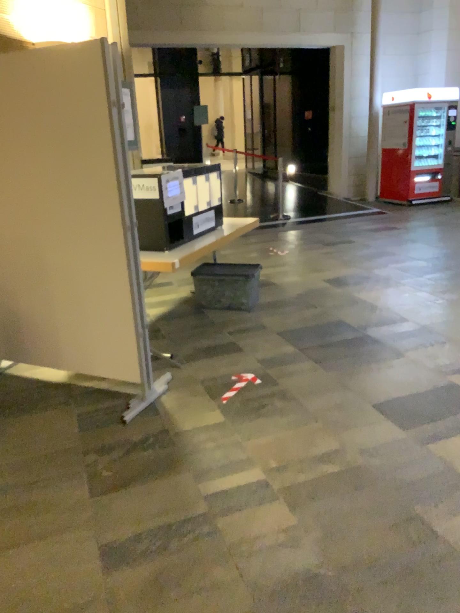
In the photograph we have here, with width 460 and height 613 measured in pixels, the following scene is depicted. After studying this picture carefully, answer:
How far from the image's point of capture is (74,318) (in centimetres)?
304

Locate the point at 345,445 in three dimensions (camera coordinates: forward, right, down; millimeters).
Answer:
(2504, 567, 712)

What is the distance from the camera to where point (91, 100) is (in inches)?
99.9

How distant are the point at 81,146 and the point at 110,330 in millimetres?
1017

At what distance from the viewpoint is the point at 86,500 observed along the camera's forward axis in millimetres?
2221

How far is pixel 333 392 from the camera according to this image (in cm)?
301

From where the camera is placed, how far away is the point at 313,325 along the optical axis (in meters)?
4.03

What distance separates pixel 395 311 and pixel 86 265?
2.59 m

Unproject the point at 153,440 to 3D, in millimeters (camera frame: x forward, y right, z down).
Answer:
(2635, -389, 725)

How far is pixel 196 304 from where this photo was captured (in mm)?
4621

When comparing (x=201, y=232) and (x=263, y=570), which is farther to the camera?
(x=201, y=232)

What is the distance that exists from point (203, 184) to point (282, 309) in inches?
49.4

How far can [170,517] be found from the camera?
210cm

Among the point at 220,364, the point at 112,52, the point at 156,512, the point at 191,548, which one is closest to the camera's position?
the point at 191,548

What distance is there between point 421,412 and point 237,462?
107 centimetres

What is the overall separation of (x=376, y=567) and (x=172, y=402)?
152 centimetres

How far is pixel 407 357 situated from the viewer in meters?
3.43

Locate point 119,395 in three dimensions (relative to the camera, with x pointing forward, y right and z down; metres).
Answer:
(3.13, -0.67, 0.58)

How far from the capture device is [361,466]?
7.66 feet

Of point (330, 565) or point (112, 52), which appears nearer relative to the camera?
point (330, 565)

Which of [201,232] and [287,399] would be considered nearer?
[287,399]

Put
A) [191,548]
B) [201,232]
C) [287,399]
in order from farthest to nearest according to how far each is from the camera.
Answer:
[201,232] → [287,399] → [191,548]

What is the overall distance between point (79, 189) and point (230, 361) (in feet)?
4.97
